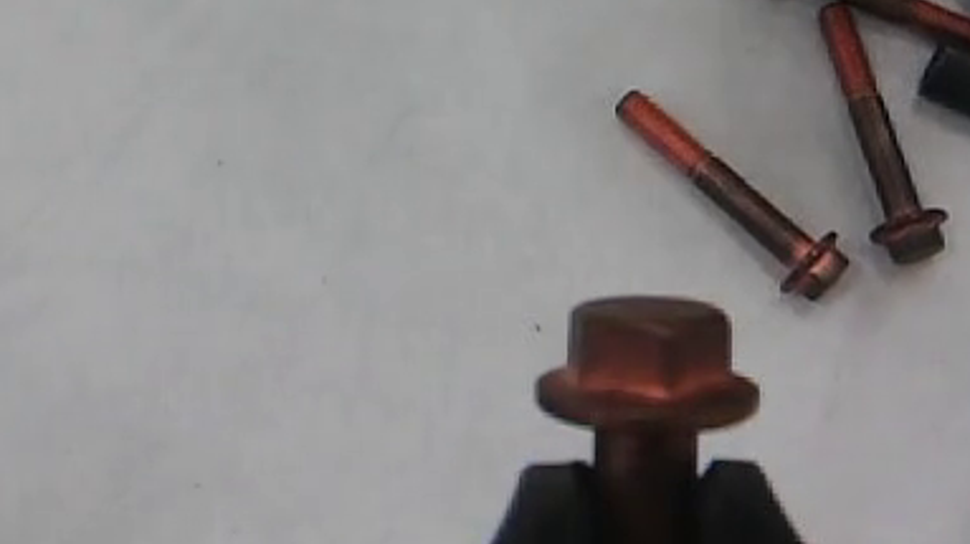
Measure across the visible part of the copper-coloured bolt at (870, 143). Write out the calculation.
Actual size ≈ 6.7 cm
Opposite edges: (826, 46), (924, 260)
Size in the image = √((924 - 826)² + (260 - 46)²) = 235 px
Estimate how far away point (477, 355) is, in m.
0.324
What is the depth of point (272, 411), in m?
0.318
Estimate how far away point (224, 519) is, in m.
0.311
